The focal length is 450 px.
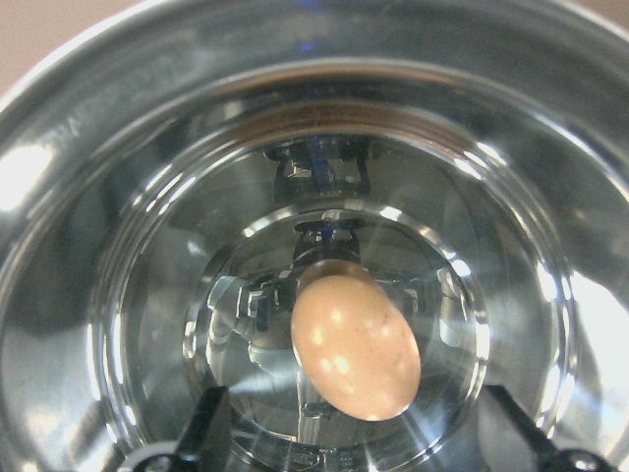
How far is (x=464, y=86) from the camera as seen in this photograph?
120mm

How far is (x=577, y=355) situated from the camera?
0.595 ft

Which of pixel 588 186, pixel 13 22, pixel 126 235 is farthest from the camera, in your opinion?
pixel 13 22

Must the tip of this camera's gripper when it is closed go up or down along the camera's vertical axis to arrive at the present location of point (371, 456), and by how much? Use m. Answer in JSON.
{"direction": "down", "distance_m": 0.044}

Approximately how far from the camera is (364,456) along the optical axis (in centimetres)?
21.1

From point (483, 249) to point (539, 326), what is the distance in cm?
4.0

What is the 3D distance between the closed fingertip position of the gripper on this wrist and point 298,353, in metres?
0.026

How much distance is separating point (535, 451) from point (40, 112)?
0.462ft

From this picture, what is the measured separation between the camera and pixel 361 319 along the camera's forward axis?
16.3 centimetres

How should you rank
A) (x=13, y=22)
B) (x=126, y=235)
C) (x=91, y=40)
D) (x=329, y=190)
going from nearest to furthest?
(x=91, y=40), (x=126, y=235), (x=329, y=190), (x=13, y=22)

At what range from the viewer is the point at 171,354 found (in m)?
0.193

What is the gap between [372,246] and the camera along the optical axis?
0.649 ft

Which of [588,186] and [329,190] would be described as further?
[329,190]

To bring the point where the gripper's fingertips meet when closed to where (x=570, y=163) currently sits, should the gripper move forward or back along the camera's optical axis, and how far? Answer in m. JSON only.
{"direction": "back", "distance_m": 0.028}

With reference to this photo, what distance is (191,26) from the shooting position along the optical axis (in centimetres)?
10.1

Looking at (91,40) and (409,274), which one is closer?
(91,40)

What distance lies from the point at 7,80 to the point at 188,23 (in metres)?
0.180

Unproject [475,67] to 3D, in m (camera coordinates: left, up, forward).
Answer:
(-0.039, 0.042, 0.114)

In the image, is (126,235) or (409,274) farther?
(409,274)

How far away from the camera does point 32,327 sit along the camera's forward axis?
135 millimetres

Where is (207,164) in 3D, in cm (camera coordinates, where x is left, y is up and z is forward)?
(4.0, 2.5, 16.4)

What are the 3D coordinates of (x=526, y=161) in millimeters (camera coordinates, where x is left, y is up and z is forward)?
(-68, 24, 150)

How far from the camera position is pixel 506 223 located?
181 millimetres

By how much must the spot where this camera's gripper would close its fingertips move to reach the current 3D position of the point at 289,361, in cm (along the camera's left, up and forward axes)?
(2.5, 0.1, 4.6)

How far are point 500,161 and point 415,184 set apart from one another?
0.034 m
